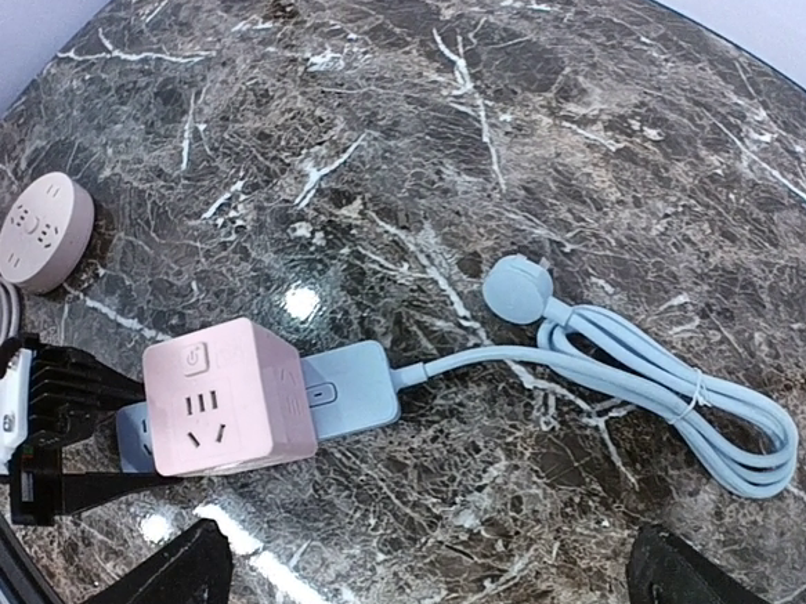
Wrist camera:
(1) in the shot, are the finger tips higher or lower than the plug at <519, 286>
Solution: lower
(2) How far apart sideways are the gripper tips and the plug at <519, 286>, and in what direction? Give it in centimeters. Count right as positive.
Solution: 4.8
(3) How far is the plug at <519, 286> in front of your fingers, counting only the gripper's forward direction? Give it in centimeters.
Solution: 17.6
